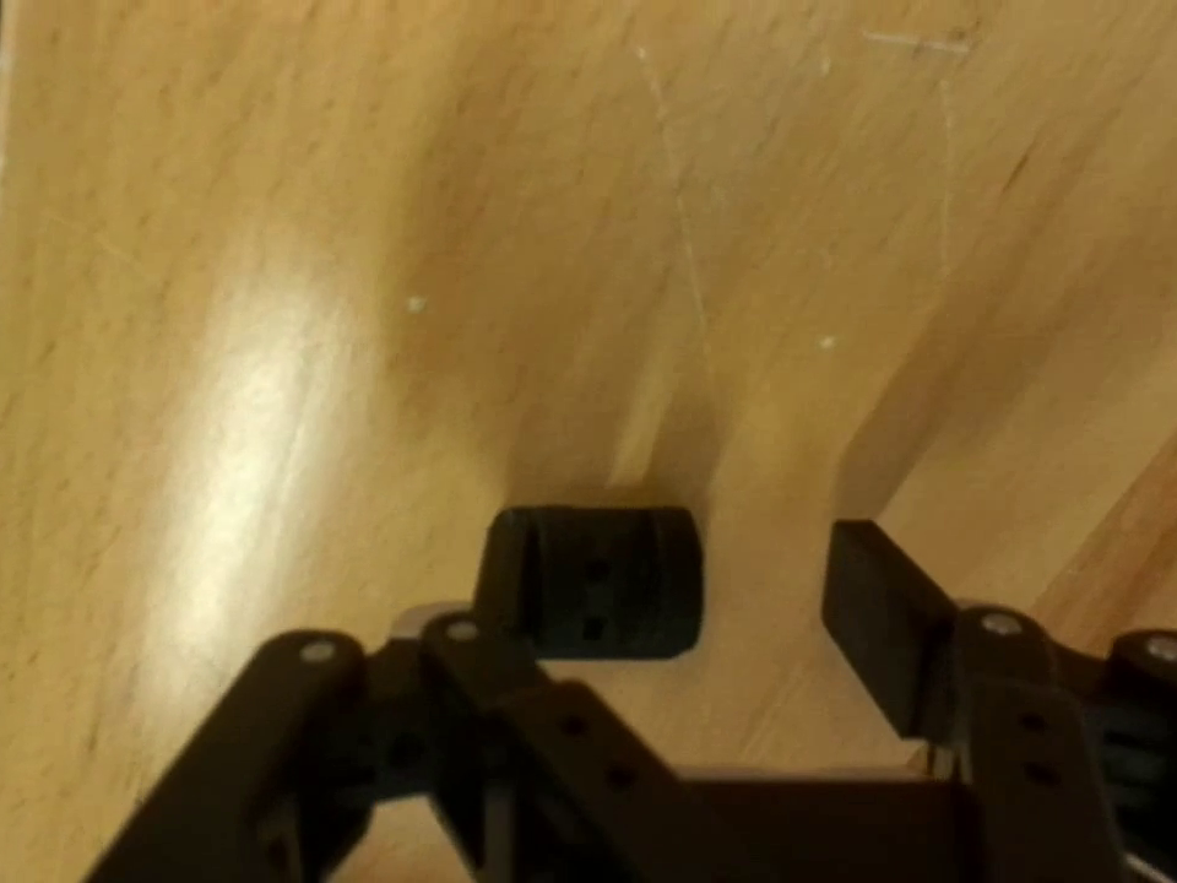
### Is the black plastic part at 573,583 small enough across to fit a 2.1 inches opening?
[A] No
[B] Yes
B

